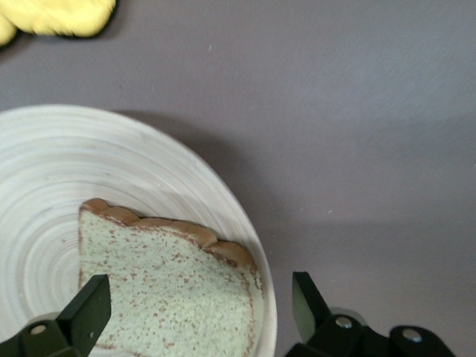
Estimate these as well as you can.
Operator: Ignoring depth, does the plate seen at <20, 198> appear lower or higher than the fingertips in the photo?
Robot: In the photo, the plate seen at <20, 198> appears higher than the fingertips.
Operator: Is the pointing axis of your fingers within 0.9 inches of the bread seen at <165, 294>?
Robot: no
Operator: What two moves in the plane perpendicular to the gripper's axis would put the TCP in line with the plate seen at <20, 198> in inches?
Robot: 5.5 inches left and 1.1 inches up should do it.
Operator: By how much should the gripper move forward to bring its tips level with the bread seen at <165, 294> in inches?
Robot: Roughly 1.8 inches.
